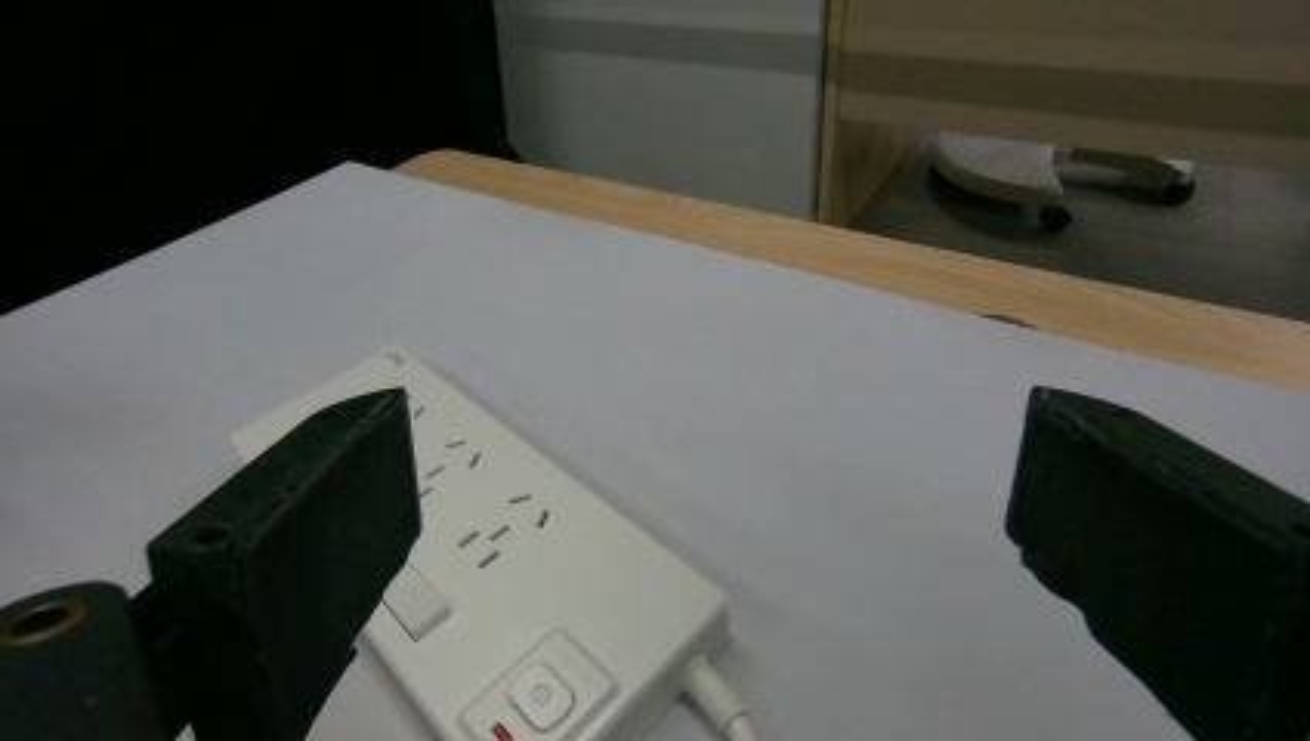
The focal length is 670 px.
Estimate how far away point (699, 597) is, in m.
0.206
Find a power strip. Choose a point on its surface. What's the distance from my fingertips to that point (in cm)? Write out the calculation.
Where the fingertips would meet: pixel (706, 421), depth ≈ 11.2 cm
Power strip: pixel (542, 625), depth ≈ 20.3 cm
Forward = object depth - fingertip depth = 20.3 - 11.2 = 9.1 cm
Right of the fingertips ≈ -4.2 cm
Down from the fingertips ≈ 6.9 cm
Total distance = √(forward² + right² + down²) = √(9.1² + (-4.2)² + 6.9²) = 12.2 cm
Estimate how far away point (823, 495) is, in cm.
26.4
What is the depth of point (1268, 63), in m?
1.018
